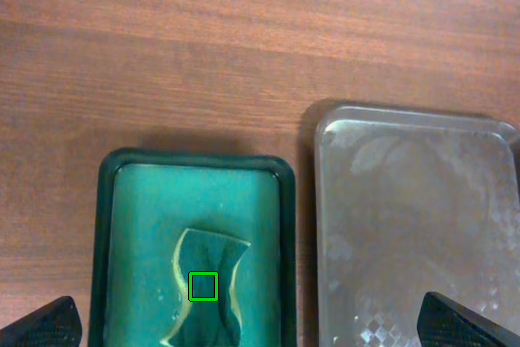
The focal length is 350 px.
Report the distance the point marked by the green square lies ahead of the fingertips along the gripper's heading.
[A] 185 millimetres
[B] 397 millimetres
[A]
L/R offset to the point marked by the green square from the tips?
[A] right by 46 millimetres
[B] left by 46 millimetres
[B]
